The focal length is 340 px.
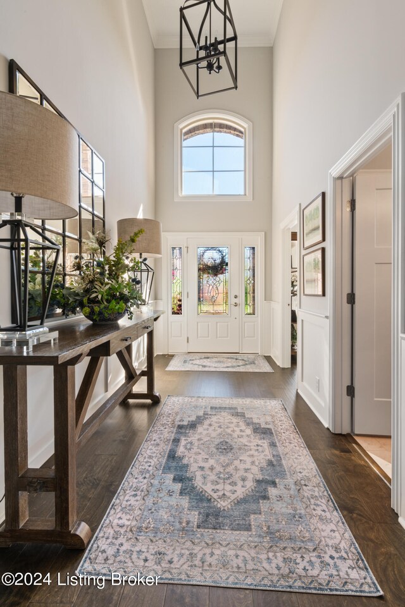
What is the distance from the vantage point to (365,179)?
258 cm

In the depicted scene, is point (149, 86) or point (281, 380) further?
point (149, 86)

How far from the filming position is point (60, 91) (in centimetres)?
234

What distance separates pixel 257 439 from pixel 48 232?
2.04 m

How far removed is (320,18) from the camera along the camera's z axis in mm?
3027

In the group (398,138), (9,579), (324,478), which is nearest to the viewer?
(9,579)

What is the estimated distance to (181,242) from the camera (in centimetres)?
592

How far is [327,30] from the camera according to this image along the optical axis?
9.29ft

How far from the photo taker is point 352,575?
1.32 meters

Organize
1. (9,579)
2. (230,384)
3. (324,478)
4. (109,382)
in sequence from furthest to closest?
(230,384) > (109,382) > (324,478) > (9,579)

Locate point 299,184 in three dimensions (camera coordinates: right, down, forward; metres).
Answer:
(1.11, -1.37, 3.86)

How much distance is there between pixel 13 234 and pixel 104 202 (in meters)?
1.72

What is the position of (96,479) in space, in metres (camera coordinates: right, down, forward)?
(-0.63, 1.05, 2.00)

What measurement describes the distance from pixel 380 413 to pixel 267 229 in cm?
390

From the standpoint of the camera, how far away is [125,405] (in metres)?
3.30

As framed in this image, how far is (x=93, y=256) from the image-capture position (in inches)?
110

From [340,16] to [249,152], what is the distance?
11.2 feet

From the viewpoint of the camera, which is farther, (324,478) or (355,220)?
(355,220)

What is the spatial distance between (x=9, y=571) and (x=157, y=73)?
679 centimetres

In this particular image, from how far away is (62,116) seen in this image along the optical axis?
7.86 ft

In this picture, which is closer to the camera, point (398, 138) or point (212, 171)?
point (398, 138)

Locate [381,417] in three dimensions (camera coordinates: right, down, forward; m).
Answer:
(1.39, 0.89, 2.61)

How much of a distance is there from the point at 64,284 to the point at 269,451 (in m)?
1.83
